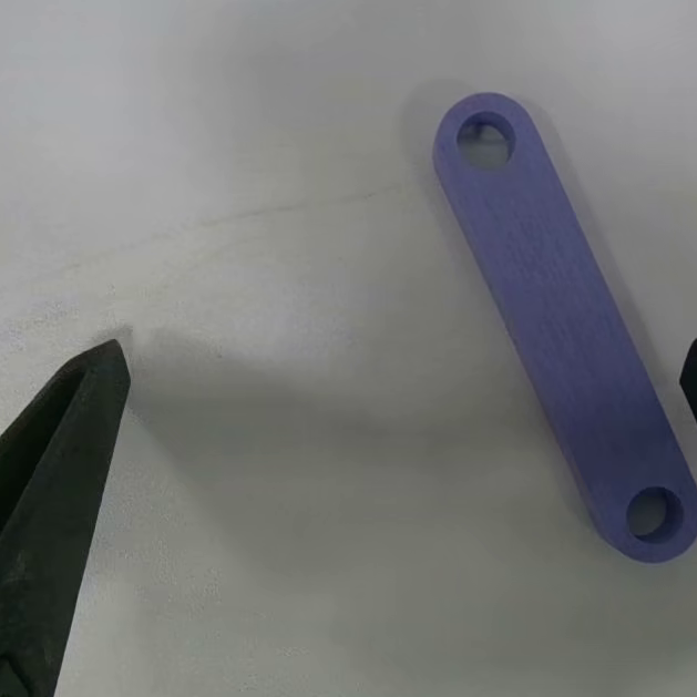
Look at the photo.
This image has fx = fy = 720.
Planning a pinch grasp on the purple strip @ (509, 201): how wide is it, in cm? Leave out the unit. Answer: 1.9
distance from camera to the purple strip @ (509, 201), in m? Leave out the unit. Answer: 0.125
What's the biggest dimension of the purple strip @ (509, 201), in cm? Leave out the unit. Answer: 8.9
